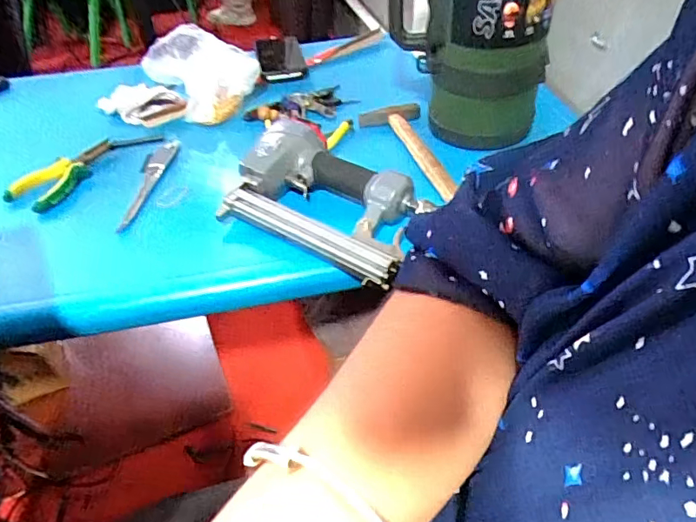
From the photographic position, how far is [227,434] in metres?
0.916

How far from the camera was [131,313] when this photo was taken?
0.499 meters

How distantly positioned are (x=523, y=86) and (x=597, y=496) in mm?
579

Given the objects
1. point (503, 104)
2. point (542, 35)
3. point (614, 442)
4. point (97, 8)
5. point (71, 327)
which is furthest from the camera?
point (97, 8)

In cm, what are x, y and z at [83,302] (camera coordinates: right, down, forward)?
(-26.8, 4.2, 49.4)

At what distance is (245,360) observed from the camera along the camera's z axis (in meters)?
0.970

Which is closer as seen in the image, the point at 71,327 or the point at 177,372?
the point at 71,327

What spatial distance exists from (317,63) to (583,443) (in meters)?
0.879

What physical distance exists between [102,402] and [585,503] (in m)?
1.029

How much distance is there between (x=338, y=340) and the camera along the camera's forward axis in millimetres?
932

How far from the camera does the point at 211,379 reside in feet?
3.324

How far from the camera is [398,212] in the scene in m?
0.534

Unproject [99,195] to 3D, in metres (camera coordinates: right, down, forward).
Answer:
(-0.317, -0.084, 0.620)

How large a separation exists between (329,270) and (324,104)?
36.8 centimetres

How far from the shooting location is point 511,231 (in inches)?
9.34

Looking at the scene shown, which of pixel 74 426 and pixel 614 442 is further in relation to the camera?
pixel 74 426

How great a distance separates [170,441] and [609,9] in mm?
1011

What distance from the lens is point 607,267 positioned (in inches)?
6.99

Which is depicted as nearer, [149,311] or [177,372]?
[149,311]

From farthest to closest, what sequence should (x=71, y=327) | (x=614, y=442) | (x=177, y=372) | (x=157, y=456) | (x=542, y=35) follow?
(x=177, y=372)
(x=157, y=456)
(x=542, y=35)
(x=71, y=327)
(x=614, y=442)

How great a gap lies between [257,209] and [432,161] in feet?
0.777

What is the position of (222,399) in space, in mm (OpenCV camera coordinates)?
(-252, 278, 973)

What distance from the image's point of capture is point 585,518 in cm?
14.4
